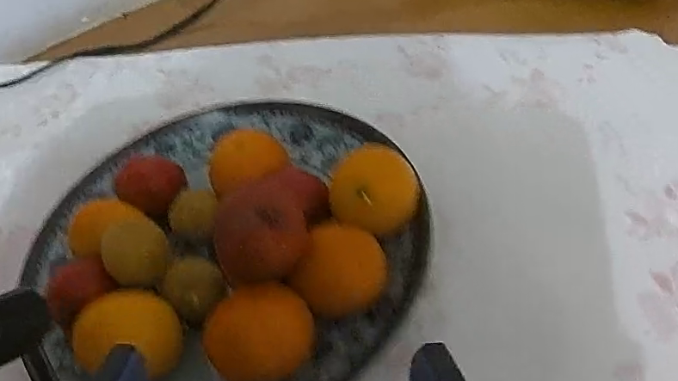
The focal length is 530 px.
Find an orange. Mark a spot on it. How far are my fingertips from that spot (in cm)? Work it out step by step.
Where the fingertips would meet: at (285, 364), depth: about 12.9 cm
Orange: at (259, 335), depth: about 15.8 cm
Ahead = object depth - fingertip depth = 15.8 - 12.9 = 2.9 cm
Right of the fingertips: about -0.8 cm
Down from the fingertips: about -0.1 cm
Straight-line distance = sqrt(ahead^2 + right^2 + down^2) = sqrt(2.9^2 + (-0.8)^2 + (-0.1)^2) = 3.0 cm
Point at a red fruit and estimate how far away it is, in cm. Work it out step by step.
Pixel: (149, 184)
Edge pixels: (135, 206), (164, 157)
Size in pixels = sqrt((164 - 135)^2 + (206 - 157)^2) = 57 px
Physical size: about 2.5 cm
Distance = focal length * physical size / size in pixels = 530 * 2.5 / 57 = 23.2 cm
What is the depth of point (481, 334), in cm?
17.3
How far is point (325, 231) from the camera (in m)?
0.176
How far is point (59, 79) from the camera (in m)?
0.399
